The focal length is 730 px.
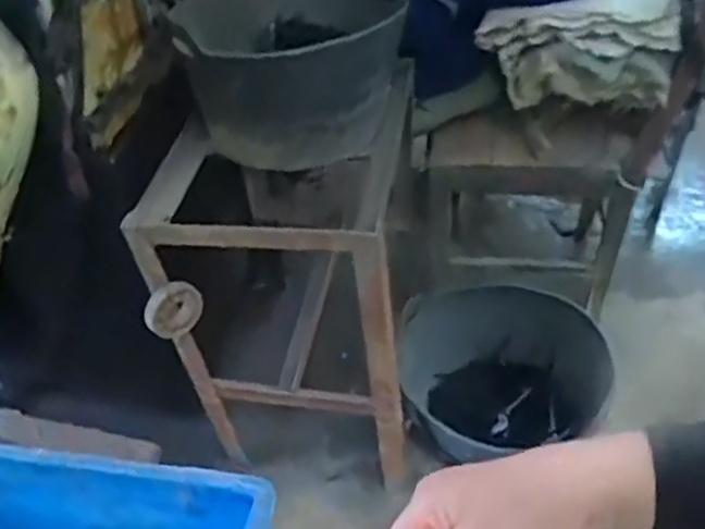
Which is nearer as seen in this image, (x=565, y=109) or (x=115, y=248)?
(x=115, y=248)

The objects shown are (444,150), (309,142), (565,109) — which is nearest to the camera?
(309,142)

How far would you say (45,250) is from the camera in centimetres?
125.8

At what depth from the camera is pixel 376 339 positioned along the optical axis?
1.135m

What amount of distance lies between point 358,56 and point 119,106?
0.383 metres

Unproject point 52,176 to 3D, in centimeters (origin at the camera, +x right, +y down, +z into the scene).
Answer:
(-47.2, -13.8, 114.5)

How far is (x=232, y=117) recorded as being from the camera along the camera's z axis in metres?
1.115

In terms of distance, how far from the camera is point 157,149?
46.22 inches

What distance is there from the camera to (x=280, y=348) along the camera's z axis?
5.728ft

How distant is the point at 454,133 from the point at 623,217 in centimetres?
38.6

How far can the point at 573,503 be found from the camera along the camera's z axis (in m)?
0.332

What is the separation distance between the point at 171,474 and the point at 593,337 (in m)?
1.110

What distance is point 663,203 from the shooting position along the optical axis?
203.4 cm

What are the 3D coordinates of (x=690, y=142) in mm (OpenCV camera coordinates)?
(1069, -387, 2299)

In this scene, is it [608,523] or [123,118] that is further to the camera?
[123,118]

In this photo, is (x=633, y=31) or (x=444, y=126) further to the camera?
(x=444, y=126)

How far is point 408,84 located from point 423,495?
116.1 centimetres

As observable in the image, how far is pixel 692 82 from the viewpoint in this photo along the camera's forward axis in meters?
1.248

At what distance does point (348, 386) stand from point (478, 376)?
0.968 feet

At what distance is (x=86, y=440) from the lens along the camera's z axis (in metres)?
1.443

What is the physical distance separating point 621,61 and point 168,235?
822mm

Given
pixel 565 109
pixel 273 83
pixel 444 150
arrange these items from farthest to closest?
pixel 444 150 → pixel 565 109 → pixel 273 83

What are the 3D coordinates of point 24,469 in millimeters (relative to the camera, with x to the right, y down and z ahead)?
(-260, 163, 576)
